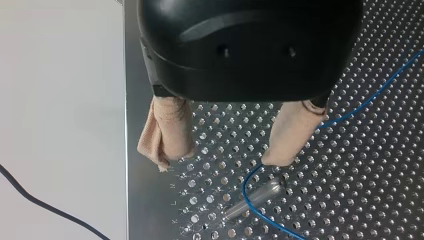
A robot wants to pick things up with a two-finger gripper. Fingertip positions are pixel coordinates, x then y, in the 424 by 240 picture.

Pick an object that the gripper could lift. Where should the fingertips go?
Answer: [[249, 178], [274, 214]]

